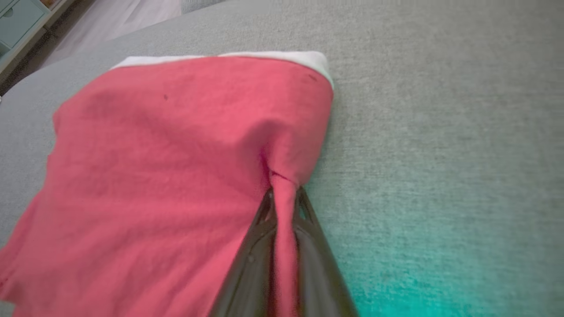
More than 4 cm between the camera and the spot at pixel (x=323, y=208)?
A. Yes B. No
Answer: A
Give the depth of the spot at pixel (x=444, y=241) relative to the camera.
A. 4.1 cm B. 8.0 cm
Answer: B
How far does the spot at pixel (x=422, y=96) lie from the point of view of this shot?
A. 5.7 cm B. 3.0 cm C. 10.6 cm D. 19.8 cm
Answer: C
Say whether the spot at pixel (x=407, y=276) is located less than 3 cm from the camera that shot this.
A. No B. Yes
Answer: A
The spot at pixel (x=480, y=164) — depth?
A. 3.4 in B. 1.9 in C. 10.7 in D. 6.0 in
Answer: A
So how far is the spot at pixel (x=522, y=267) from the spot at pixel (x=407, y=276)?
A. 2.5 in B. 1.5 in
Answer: B
